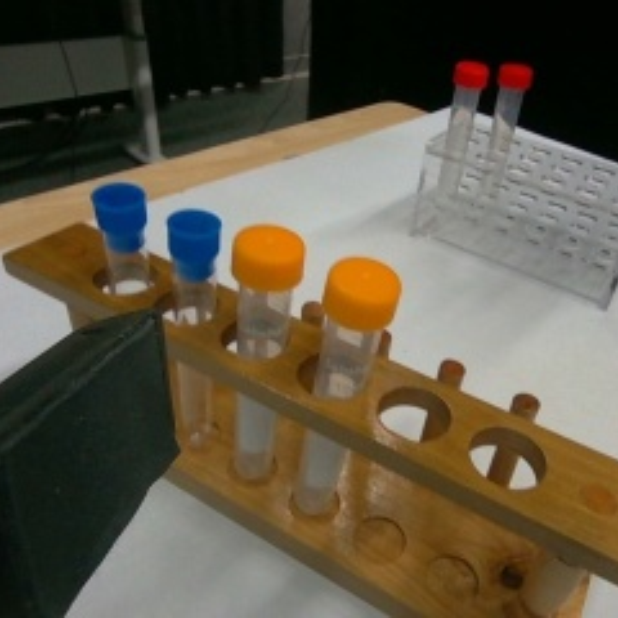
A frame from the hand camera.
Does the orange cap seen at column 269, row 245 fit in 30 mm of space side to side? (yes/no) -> Yes
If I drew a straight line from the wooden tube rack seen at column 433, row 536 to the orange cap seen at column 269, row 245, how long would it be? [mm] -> 130 mm
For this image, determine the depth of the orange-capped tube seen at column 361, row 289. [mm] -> 152 mm
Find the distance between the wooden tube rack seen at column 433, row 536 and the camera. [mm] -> 216 mm
